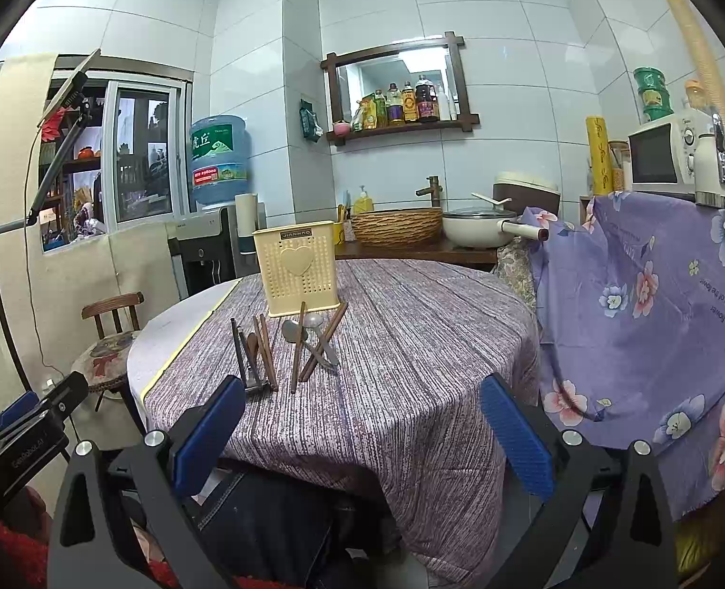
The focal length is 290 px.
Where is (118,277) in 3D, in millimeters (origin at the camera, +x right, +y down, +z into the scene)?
(-959, -67, 852)

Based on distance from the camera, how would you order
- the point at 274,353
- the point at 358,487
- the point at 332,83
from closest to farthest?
the point at 358,487 → the point at 274,353 → the point at 332,83

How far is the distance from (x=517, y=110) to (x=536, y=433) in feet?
5.019

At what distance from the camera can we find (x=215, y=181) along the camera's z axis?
1.018m

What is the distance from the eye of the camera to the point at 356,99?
1.317 m

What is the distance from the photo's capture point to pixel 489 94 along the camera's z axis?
1.083 m

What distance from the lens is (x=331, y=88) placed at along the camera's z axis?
51.35 inches

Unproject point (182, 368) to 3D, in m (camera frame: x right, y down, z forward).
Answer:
(-0.251, 0.103, 0.345)

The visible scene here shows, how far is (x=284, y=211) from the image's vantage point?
3.972 ft

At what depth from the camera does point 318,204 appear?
1.371 m

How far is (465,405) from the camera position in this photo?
0.849ft

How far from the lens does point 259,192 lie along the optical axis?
121.9 cm

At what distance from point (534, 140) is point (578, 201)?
14.44 inches

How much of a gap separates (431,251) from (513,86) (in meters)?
1.000

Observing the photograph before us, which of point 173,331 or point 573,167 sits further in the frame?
point 573,167

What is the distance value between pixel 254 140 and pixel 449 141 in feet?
3.034

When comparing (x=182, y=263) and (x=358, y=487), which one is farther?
(x=182, y=263)
